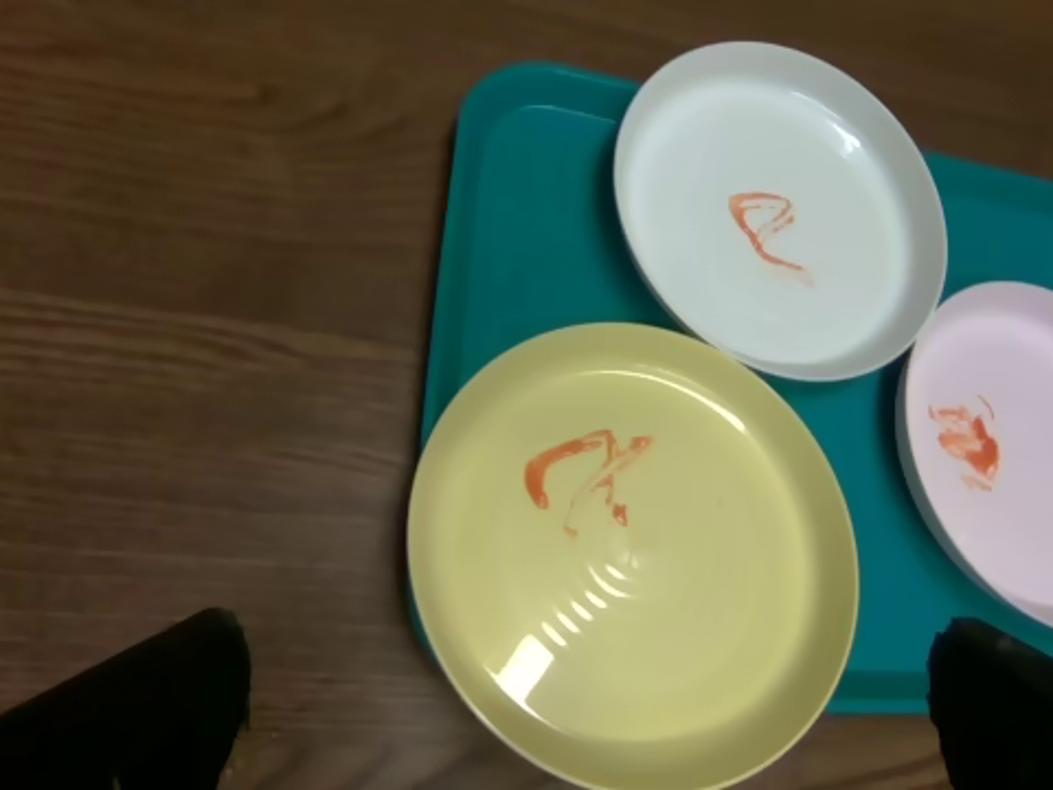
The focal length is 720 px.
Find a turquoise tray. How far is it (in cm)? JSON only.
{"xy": [536, 275], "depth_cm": 33.6}
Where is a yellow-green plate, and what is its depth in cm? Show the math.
Location: (635, 547)
Opposite edges: (409, 557), (854, 557)
Size in the image = 854 − 409 = 445 px
Actual size ≈ 18.2 cm
Distance from the camera = focal length × actual size ÷ size in the image = 720 × 18.2 ÷ 445 = 29.4 cm
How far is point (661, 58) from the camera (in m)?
0.408
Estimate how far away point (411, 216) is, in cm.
33.1
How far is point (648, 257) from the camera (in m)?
0.344
